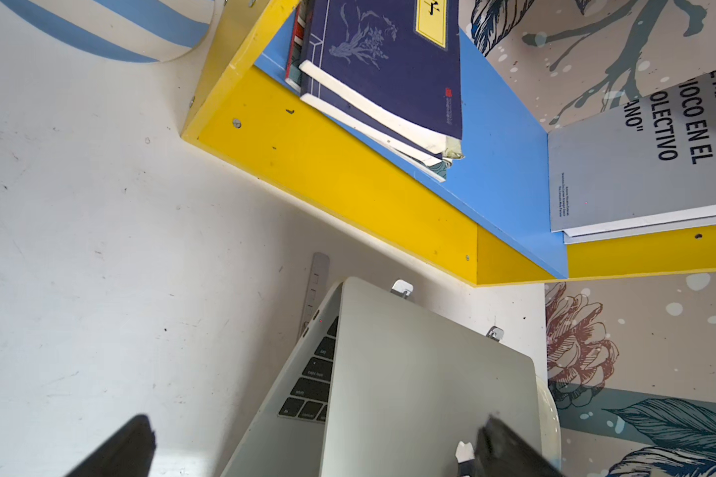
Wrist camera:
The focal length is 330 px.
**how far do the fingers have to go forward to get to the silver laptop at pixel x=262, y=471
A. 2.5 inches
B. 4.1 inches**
B

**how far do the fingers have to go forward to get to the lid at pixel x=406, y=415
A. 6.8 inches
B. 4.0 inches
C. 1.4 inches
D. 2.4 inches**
B

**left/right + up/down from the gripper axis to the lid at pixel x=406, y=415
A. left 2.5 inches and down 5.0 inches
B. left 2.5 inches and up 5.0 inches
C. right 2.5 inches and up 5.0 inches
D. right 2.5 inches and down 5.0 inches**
D

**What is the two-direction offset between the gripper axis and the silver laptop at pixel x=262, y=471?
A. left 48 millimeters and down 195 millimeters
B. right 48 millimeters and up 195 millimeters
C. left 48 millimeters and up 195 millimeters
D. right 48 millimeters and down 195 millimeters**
A

